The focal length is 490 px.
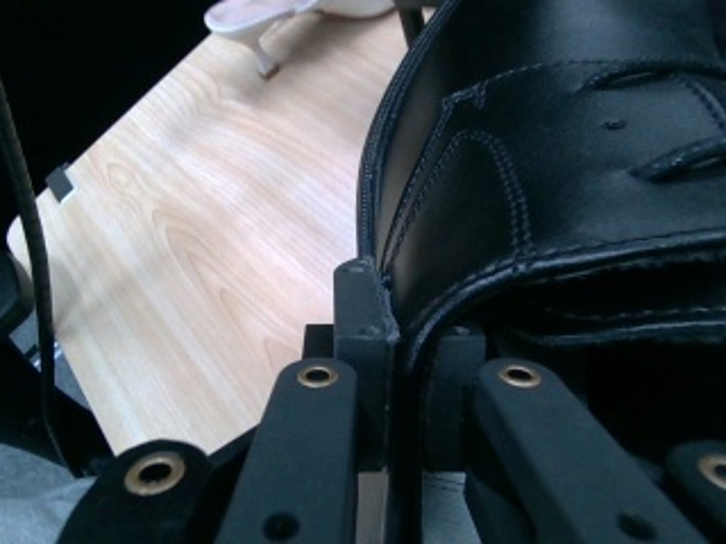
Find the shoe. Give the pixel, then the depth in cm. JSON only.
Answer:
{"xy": [595, 171], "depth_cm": 8.7}

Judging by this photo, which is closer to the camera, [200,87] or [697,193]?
[697,193]

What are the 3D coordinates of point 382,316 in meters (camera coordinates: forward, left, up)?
(0.085, -0.003, -0.008)

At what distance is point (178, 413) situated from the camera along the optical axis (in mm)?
325

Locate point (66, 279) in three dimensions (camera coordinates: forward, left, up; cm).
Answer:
(41.8, 25.7, -0.7)

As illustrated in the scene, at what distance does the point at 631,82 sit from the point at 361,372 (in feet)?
0.28

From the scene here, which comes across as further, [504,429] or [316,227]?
[316,227]

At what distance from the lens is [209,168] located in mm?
420

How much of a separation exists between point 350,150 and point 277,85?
0.12 m

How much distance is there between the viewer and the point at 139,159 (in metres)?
0.46

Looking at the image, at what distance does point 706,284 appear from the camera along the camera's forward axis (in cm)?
7.6

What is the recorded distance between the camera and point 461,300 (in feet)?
0.26

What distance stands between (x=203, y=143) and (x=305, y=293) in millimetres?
196

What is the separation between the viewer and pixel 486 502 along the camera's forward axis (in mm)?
68

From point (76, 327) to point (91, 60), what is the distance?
0.40 meters

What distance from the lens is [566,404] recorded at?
66 millimetres

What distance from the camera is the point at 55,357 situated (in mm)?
394
